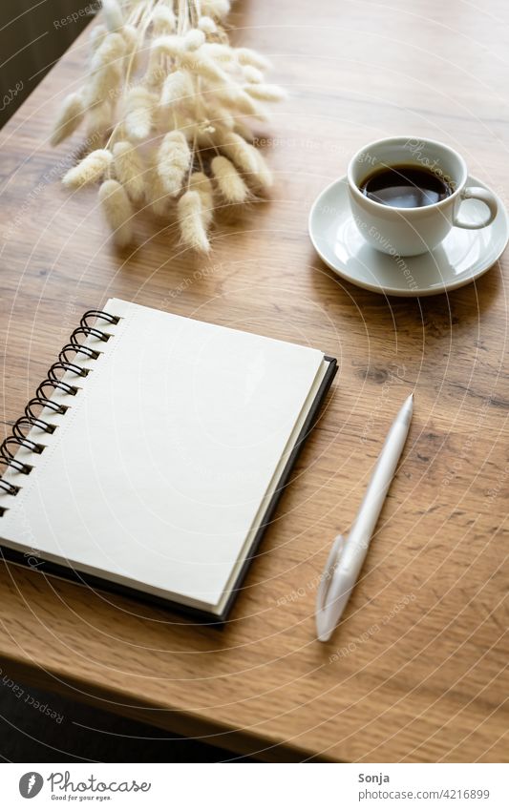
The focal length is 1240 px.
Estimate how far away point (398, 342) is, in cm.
82.5
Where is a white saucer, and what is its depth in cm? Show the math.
Position in the image: (415, 268)
Edges: (312, 241), (498, 257)
Size in pixels = √((498 - 312)² + (257 - 241)²) = 187 px
Real size ≈ 12.8 cm
Depth = focal length × real size / size in pixels = 1240 × 12.8 / 187 = 84.9 cm
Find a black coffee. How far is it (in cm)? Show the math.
Position in the image: (405, 187)
Edges: (359, 185), (452, 188)
Size in pixels = √((452 - 359)² + (188 - 185)²) = 93 px
Real size ≈ 6.3 cm
Depth = focal length × real size / size in pixels = 1240 × 6.3 / 93 = 84.0 cm
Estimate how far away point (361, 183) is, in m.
0.85
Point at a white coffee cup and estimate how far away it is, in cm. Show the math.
Position in the image: (420, 218)
Edges: (349, 190), (495, 205)
Size in pixels = √((495 - 349)² + (205 - 190)²) = 147 px
Real size ≈ 9.8 cm
Depth = focal length × real size / size in pixels = 1240 × 9.8 / 147 = 82.7 cm
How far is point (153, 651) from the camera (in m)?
0.70
